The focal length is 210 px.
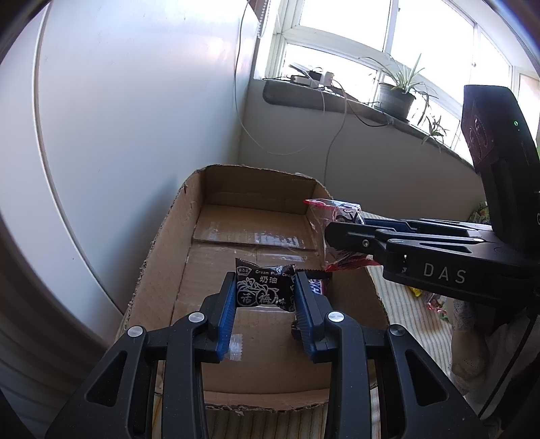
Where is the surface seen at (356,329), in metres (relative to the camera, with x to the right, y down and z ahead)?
(0.035, 0.041, 0.068)

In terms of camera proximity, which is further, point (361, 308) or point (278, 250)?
point (278, 250)

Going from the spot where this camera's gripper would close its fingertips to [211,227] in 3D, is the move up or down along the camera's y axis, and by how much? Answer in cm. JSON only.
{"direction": "up", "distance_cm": 3.0}

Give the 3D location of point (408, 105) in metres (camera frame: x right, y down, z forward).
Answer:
(0.498, -0.415, 0.511)

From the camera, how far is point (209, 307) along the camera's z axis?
0.089 m

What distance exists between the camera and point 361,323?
0.145 metres

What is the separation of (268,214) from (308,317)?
223mm

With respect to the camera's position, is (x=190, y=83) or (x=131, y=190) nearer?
(x=131, y=190)

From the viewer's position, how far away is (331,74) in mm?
523

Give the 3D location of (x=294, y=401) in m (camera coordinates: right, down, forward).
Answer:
(0.021, 0.128, 0.109)

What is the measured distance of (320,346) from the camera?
2.62 inches

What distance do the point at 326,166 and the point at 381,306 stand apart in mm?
595

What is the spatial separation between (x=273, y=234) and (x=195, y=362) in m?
0.210

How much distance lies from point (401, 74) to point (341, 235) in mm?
803

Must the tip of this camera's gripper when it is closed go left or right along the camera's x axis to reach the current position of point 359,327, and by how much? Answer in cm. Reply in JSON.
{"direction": "right", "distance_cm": 3.7}

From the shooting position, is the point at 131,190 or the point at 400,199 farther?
the point at 400,199

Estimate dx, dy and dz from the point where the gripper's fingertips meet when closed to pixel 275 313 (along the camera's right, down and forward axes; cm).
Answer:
(0.9, 4.7, 4.7)

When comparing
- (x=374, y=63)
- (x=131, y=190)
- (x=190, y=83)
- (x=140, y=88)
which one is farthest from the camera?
(x=374, y=63)

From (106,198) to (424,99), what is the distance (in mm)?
828

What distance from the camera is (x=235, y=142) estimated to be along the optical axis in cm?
57.5

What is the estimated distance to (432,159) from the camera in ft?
1.873

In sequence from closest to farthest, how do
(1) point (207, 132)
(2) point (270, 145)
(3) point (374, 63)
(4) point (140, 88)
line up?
(4) point (140, 88) → (1) point (207, 132) → (2) point (270, 145) → (3) point (374, 63)

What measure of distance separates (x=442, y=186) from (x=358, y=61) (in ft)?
3.144

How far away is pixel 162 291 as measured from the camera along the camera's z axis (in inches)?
5.67

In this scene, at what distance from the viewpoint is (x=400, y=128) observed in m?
0.535

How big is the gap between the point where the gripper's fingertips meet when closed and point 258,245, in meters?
0.113

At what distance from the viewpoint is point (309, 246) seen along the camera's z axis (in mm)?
258
